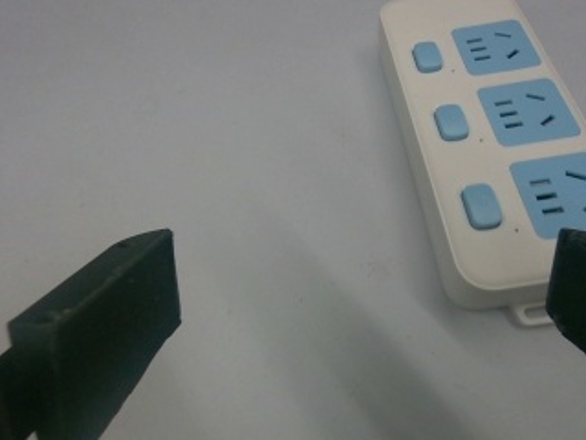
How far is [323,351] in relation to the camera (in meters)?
0.158

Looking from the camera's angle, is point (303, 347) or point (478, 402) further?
point (303, 347)

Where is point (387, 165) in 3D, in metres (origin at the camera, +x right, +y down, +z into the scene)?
(0.047, -0.027, 0.195)

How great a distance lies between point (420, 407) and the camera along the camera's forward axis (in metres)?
0.142

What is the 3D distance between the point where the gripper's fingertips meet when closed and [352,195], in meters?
0.083

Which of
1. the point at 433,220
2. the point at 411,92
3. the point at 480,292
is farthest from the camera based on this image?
the point at 411,92

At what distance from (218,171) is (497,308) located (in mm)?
148

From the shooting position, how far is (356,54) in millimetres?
238

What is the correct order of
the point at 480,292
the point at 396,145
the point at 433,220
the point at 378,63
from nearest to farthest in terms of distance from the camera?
the point at 480,292, the point at 433,220, the point at 396,145, the point at 378,63

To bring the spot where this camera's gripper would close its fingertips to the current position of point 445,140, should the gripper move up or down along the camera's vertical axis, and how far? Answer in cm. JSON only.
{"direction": "up", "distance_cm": 4.0}

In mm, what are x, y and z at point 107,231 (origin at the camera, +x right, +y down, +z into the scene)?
(-92, 6, 207)

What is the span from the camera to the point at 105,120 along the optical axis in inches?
9.80

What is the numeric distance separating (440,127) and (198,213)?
12.1cm

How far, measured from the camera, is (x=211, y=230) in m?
0.196

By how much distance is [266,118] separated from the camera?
225mm

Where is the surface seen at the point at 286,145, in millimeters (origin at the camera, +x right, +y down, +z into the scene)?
(-3, -39, 213)

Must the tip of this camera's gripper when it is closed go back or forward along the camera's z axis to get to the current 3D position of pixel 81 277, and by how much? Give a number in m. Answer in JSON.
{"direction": "back", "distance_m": 0.037}

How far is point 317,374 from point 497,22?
186 millimetres

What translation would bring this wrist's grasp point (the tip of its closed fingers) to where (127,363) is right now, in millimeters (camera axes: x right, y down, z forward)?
(-49, 20, -34)

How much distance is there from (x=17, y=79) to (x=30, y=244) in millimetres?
145

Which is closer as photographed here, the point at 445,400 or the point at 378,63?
the point at 445,400

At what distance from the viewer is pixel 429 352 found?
0.493 ft

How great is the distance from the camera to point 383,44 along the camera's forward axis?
207 mm

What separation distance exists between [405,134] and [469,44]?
5.5 centimetres

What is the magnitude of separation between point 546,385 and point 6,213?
0.269 m

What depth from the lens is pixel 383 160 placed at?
19.8 centimetres
